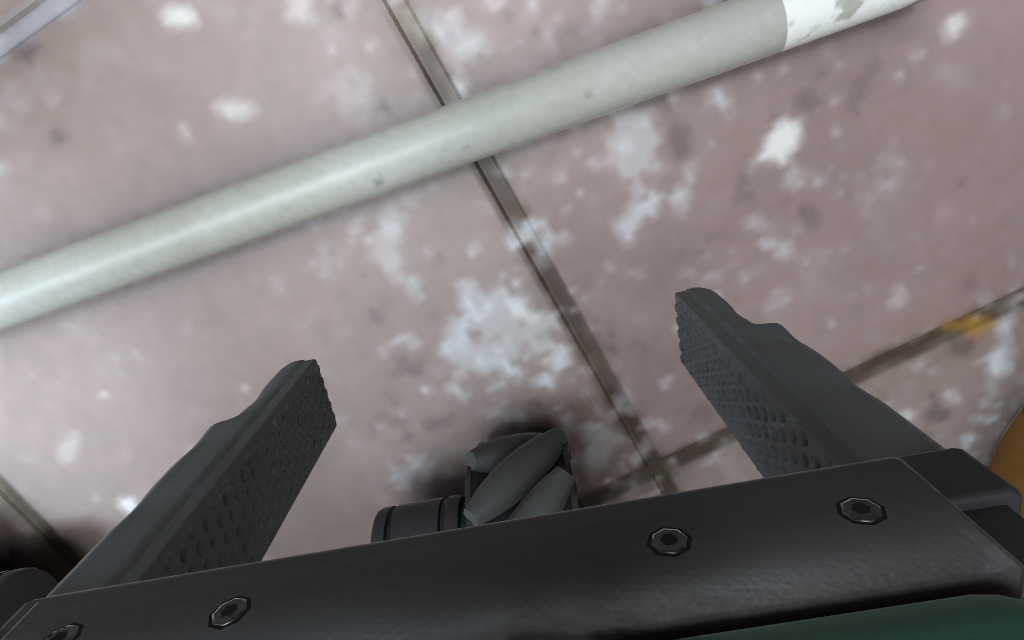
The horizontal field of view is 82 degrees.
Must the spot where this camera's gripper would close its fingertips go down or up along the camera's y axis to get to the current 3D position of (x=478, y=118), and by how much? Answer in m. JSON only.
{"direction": "up", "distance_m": 0.115}

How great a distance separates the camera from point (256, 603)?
0.069 meters

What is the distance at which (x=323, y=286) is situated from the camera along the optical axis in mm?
362

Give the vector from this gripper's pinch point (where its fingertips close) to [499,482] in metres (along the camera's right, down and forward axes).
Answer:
(-0.003, 0.073, 0.128)

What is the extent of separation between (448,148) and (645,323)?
161 mm

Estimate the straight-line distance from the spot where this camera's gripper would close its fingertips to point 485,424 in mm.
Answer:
216

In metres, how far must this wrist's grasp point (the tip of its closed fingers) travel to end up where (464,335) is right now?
0.190

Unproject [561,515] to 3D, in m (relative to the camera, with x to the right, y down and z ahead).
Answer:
(0.006, 0.024, 0.073)

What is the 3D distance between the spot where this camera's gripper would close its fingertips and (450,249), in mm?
182

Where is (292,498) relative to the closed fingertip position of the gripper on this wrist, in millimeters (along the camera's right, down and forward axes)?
(-52, 33, -33)

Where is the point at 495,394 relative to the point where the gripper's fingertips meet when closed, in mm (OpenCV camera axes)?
(-7, 36, 201)

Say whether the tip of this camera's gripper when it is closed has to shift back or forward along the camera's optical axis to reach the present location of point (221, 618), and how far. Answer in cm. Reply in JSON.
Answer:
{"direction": "back", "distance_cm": 11.8}

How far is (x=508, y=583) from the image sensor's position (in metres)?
0.064

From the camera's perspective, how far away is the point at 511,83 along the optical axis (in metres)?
0.304

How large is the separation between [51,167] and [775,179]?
414mm

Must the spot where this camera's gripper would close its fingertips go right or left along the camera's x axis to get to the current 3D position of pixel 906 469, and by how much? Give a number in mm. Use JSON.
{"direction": "right", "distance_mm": 49}

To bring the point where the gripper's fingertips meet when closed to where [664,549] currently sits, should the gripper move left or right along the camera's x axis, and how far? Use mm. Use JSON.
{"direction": "right", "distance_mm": 20}

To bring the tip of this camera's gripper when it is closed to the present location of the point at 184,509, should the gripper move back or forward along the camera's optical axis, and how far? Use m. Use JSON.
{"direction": "back", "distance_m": 0.072}

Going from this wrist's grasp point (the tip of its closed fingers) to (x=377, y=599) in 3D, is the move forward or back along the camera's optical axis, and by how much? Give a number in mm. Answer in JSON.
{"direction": "back", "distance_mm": 120}

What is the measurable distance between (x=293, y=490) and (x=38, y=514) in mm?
393
